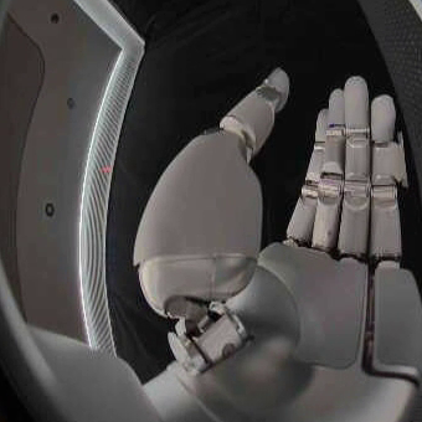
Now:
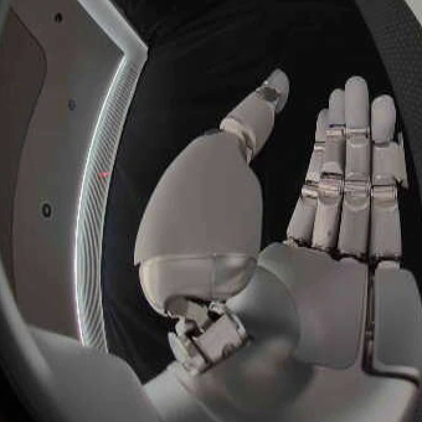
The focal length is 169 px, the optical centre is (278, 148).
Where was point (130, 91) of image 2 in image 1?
[129, 86]
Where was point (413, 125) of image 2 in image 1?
[406, 98]
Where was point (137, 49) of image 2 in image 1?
[134, 43]
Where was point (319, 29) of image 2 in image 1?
[315, 14]
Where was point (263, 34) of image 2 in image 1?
[260, 21]
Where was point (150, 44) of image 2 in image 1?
[147, 37]
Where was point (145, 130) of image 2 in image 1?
[145, 124]
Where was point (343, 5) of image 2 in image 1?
out of view
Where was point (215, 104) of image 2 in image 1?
[214, 93]
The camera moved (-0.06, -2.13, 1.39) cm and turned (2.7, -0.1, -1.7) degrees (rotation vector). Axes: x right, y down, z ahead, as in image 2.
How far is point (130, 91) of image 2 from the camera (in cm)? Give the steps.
Match in image 1: (129, 86)
Lens distortion: too large to triangulate
Estimated depth ~ 135.6 cm
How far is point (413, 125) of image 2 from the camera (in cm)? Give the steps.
Match in image 1: (406, 98)
Lens distortion: too large to triangulate
Estimated depth ~ 23.0 cm
